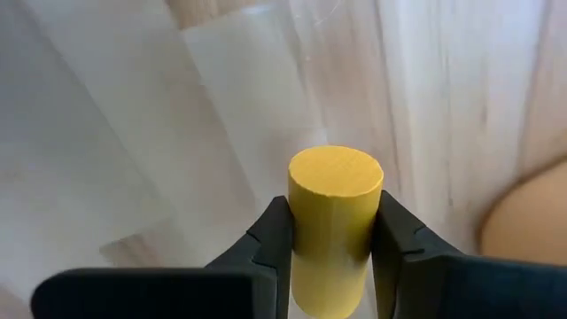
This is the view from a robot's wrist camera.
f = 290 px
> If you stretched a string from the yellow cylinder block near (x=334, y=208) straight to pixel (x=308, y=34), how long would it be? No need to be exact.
3 in
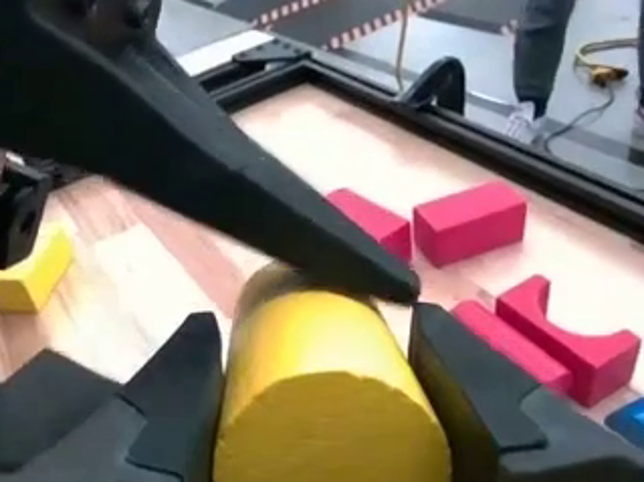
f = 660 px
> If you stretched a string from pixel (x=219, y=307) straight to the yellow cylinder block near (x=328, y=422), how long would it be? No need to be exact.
13 in
